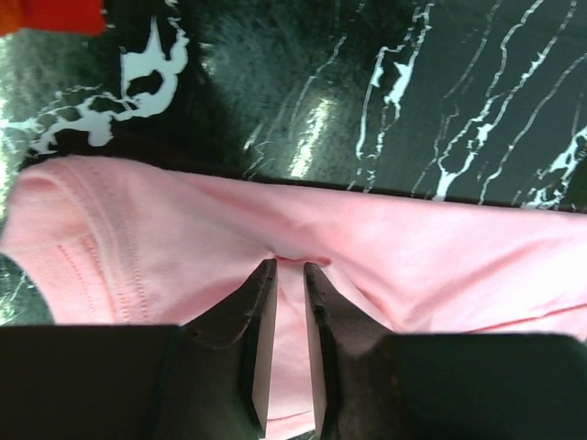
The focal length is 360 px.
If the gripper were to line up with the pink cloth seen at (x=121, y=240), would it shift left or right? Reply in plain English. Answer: Measured against the claw, the pink cloth seen at (x=121, y=240) lies left.
